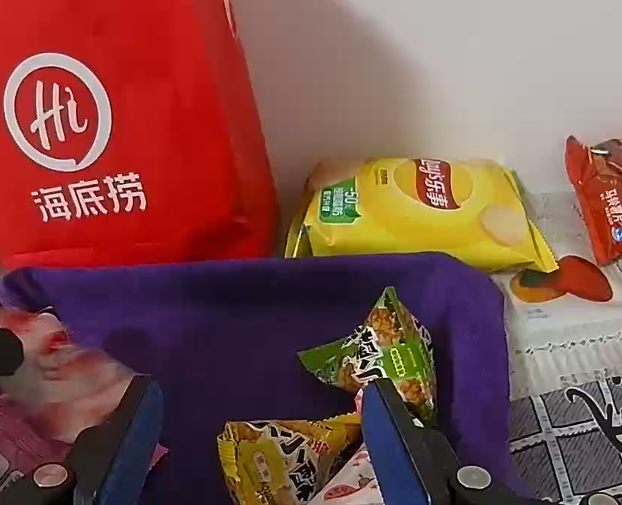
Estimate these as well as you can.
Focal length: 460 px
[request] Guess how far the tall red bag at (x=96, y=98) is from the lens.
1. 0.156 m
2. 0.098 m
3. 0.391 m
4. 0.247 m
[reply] 4. 0.247 m
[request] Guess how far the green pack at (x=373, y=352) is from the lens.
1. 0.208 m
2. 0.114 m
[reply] 1. 0.208 m
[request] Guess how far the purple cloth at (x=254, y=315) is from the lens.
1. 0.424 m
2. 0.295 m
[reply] 2. 0.295 m
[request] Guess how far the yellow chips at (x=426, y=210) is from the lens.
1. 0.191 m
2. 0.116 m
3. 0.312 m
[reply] 3. 0.312 m
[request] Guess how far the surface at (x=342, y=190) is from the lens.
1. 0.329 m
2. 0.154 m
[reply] 1. 0.329 m
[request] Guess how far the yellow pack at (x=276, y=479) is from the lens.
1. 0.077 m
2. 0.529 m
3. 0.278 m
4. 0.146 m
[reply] 4. 0.146 m
